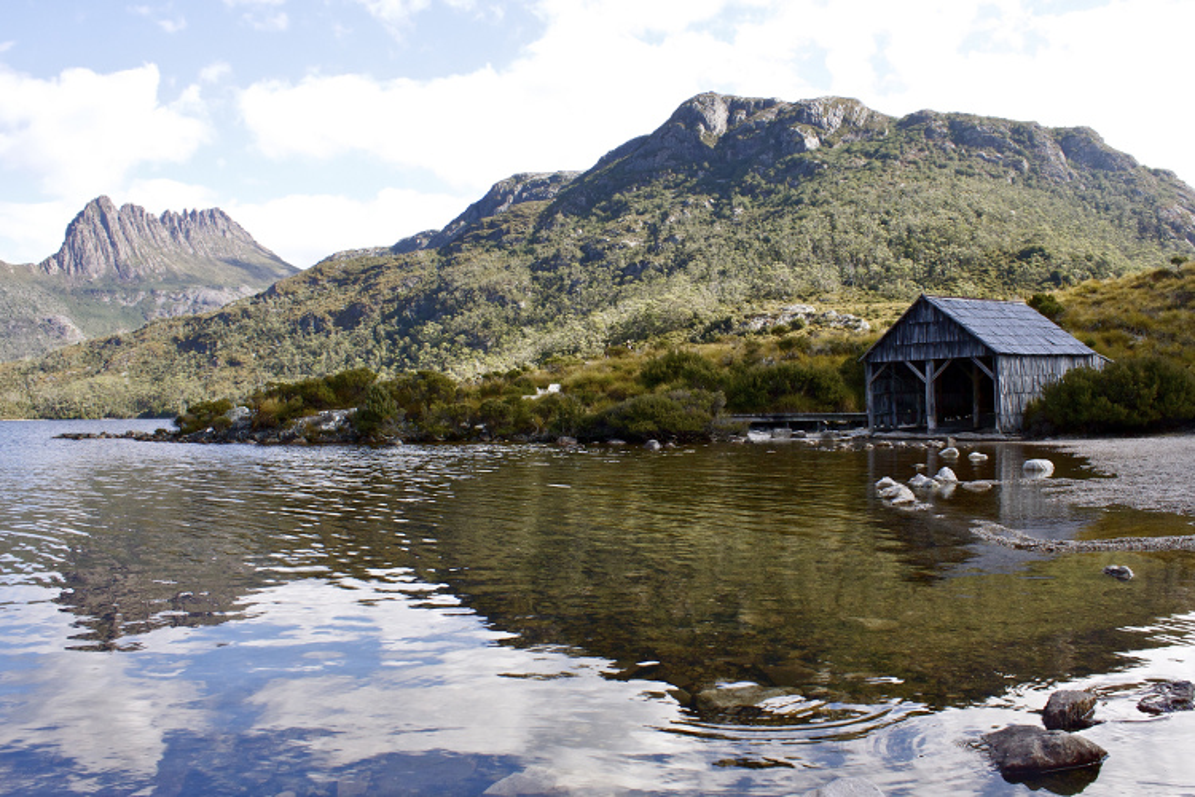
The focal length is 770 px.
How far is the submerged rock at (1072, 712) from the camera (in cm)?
455.5
